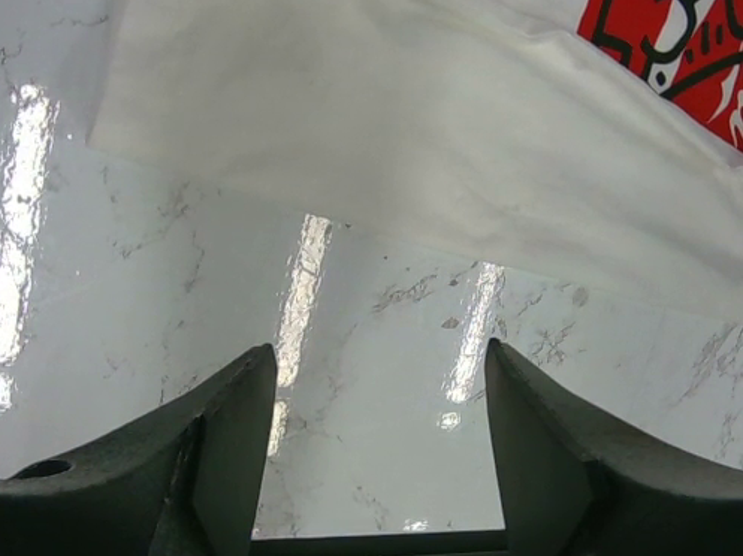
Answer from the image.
Question: which way should the gripper go, right or left, to line up with the red graphic? Return JSON.
Answer: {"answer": "right"}

Question: Would a person carrying the red graphic over to the cloth at (x=383, y=76) have to move it toward the right or the left side of the photo? Return JSON.
Answer: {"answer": "left"}

